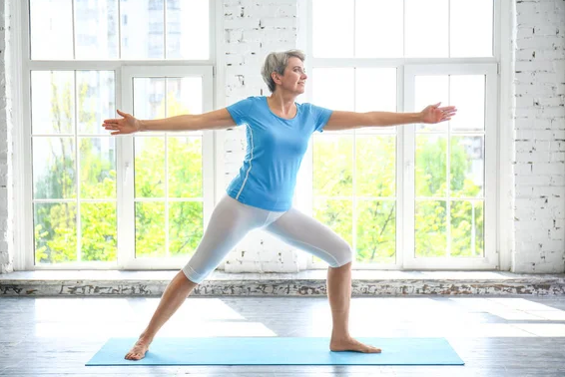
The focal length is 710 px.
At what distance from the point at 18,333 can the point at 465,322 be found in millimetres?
2507

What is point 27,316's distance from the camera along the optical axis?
4.28m

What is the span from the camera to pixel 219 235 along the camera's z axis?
321 centimetres

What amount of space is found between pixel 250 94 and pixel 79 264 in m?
1.82

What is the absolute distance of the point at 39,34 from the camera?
207 inches

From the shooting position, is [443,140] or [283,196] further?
[443,140]

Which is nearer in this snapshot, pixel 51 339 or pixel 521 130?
pixel 51 339

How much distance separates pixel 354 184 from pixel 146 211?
1.57 m

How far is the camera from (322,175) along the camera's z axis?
5.28 m

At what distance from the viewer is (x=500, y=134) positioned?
5.22 meters

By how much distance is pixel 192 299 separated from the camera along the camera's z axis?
4764 millimetres

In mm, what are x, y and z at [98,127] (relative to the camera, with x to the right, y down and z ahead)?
(-1372, -457, 5272)

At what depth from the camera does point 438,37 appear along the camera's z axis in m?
5.19

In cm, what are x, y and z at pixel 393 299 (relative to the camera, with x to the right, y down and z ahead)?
(75, 75, 476)

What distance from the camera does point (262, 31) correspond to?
501 centimetres

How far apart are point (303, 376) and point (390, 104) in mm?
2697

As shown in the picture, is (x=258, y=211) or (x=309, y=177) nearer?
(x=258, y=211)

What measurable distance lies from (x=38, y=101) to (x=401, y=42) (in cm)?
273

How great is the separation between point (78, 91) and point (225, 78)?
1109mm

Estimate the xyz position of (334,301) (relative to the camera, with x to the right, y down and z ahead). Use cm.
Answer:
(25, 54, 342)

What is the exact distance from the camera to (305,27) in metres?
5.20
